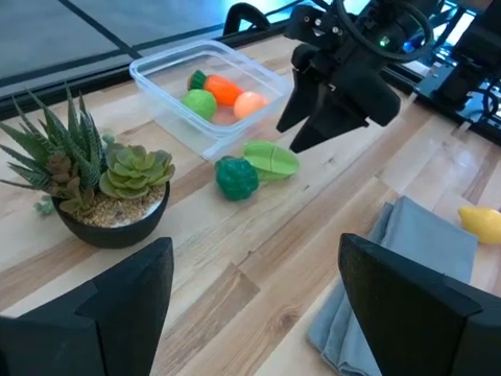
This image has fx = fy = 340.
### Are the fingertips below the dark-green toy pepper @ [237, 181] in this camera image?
Yep.

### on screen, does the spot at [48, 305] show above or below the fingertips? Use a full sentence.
The spot at [48, 305] appears below the fingertips in the photo.

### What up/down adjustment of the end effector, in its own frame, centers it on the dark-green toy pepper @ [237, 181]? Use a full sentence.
The up/down offset of the dark-green toy pepper @ [237, 181] from the tool axis, in the gripper's frame, is 6 centimetres down.

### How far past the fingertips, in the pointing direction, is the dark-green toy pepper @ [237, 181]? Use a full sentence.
The approach depth from the fingertips to the dark-green toy pepper @ [237, 181] is about 26 centimetres.

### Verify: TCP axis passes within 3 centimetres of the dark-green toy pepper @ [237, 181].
Nope

